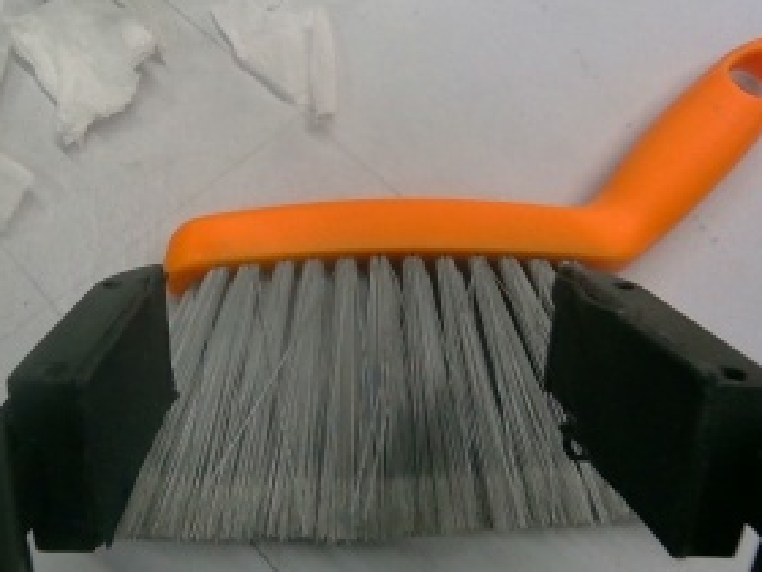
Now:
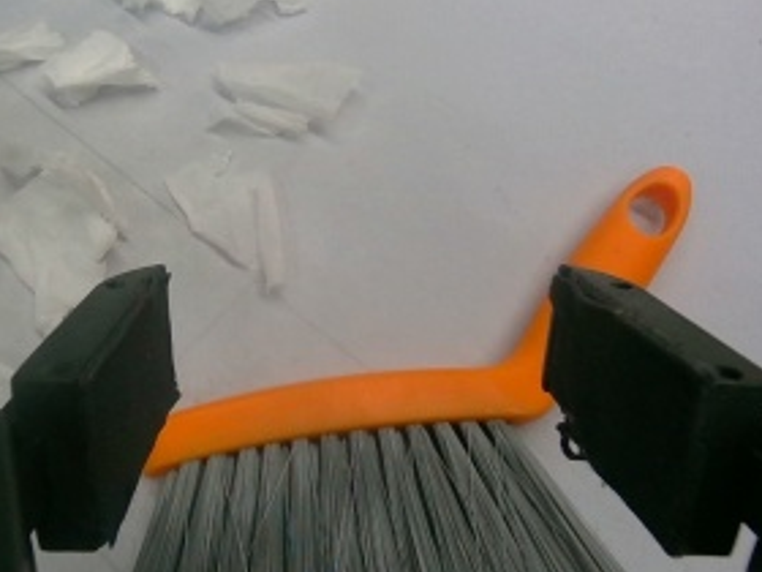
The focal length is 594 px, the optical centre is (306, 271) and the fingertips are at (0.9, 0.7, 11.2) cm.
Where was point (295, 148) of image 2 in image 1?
out of view
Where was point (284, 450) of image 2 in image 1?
[325, 269]
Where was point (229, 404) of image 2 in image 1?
[268, 213]
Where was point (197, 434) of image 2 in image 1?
[229, 240]
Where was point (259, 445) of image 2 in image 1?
[299, 259]
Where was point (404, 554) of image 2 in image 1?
[458, 391]
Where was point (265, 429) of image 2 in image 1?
[306, 242]
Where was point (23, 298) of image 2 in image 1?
[44, 108]
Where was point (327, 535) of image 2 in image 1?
[371, 363]
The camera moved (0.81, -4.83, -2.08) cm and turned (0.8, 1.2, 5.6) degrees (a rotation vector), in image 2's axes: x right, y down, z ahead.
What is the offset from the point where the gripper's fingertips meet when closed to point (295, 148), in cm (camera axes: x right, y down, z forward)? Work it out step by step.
Match in image 1: out of view, so can't triangulate
Estimated depth: about 22.9 cm
Right of the camera = (x - centre x) * depth / focal length = (295 - 306) * 22.9 / 594 = -0.4 cm
Down from the camera = (y - centre y) * depth / focal length = (148 - 271) * 22.9 / 594 = -4.7 cm
Offset = (right, down, depth) - fingertips = (-0.4, -4.7, 22.9) - (0.9, 0.7, 11.2) = (-1.3, -5.4, 11.7) cm
Would closing now pinch that exact spot? no
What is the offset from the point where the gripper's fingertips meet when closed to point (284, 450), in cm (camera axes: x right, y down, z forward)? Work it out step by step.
Match in image 1: (325, 269)
Lens distortion: small
With the camera's turn undone = (325, 269) rotated by (-0.8, -1.2, -5.6) degrees = (313, 276)
Disparity in y = 276 - 450 = -174 px
Pixels from centre = 276 - 271 = 5 px
Depth = (focal length * move down - pixels from centre * move ahead) / disparity = (594 * (-4.83) - 5 * (-2.08)) / (-174) = (-2869.02 - (-10.4)) / (-174) = -2858.62 / (-174) = 16.4 cm
Right of the camera = (x - centre x) * depth / focal length = (284 - 306) * 16.4 / 594 = -0.6 cm
Down from the camera = (y - centre y) * depth / focal length = (450 - 271) * 16.4 / 594 = 4.9 cm
Offset = (right, down, depth) - fingertips = (-0.6, 4.9, 16.4) - (0.9, 0.7, 11.2) = (-1.5, 4.2, 5.2) cm
Would closing now pinch that exact spot? no
